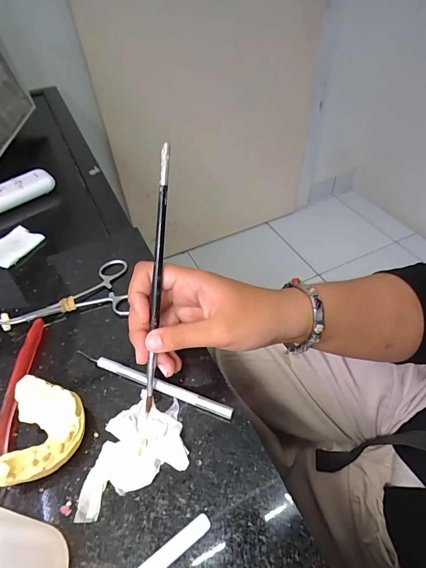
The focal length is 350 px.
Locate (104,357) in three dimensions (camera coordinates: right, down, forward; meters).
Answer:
(-0.088, 0.059, 0.278)

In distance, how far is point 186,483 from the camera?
221 mm

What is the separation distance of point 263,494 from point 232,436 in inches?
1.56

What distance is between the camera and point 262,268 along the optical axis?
1451 mm

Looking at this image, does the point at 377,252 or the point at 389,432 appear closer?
the point at 389,432

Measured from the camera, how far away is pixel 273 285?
1.442m

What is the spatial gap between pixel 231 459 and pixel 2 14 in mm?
1129

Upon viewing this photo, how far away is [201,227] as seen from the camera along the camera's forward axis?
1.486 metres

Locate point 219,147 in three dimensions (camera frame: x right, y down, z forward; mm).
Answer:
(28, -558, 1415)

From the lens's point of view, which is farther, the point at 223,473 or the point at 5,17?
the point at 5,17

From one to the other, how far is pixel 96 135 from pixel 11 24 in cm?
31.8

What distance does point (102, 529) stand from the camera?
0.208 m

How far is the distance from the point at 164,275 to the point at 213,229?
1314mm

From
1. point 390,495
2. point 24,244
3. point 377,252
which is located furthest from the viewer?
point 377,252

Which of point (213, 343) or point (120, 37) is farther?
point (120, 37)

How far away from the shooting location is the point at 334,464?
0.407 metres

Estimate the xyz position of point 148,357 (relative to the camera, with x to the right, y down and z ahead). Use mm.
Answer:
(-46, 53, 247)

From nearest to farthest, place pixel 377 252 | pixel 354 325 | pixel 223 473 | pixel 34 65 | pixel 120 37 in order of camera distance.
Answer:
1. pixel 223 473
2. pixel 354 325
3. pixel 120 37
4. pixel 34 65
5. pixel 377 252

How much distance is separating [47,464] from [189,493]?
0.301 feet

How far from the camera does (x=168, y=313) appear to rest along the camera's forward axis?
0.888 feet

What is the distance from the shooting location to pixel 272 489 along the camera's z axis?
0.712 feet

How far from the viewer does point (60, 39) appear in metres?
0.897

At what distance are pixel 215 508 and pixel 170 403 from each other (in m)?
0.076
